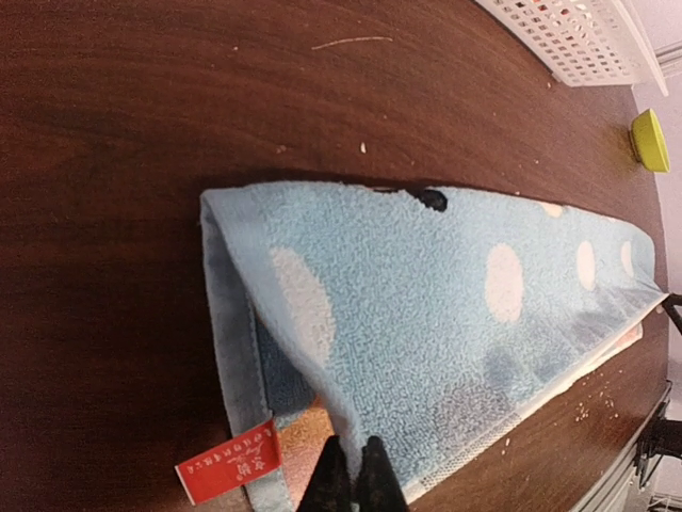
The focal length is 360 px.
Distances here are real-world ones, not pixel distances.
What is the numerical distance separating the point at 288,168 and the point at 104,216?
0.07m

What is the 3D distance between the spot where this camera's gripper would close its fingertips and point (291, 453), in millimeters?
38

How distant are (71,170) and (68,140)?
1.1 cm

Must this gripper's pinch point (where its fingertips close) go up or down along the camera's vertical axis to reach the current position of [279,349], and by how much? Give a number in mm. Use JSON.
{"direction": "up", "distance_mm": 24}

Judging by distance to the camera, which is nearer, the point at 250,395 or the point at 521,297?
the point at 250,395

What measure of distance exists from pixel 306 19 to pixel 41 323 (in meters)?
0.17

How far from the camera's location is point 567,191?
0.862 feet

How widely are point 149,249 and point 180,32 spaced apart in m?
0.09

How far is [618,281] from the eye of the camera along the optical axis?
283 mm

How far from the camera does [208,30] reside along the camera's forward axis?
12.0 centimetres

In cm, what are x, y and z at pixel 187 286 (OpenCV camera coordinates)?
(-5.4, 0.7, 11.2)

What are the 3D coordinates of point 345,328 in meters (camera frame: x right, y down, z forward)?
(-0.002, 0.022, 0.129)

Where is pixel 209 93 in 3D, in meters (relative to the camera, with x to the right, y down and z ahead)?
(-0.054, -0.066, 0.120)

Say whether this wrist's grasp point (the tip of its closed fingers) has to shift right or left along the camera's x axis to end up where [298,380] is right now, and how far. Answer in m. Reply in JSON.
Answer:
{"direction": "left", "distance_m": 0.019}

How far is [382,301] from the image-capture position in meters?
0.14

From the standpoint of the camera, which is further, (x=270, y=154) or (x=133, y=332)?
(x=270, y=154)

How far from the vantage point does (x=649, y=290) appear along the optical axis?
1.022 feet

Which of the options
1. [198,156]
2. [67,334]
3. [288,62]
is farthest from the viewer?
[288,62]

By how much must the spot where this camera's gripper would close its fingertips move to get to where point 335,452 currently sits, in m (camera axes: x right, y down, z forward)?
(-0.005, -0.007, -0.012)

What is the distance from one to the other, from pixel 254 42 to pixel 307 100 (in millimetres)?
36

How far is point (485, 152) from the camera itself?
20.2 cm

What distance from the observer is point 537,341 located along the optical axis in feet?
0.62

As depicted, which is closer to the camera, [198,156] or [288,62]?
[198,156]

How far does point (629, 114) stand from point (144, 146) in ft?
2.41

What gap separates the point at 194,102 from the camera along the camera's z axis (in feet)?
0.38

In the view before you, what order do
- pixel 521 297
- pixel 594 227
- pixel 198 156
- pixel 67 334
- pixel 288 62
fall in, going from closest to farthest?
pixel 67 334
pixel 198 156
pixel 288 62
pixel 521 297
pixel 594 227

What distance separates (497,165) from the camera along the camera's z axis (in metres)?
0.21
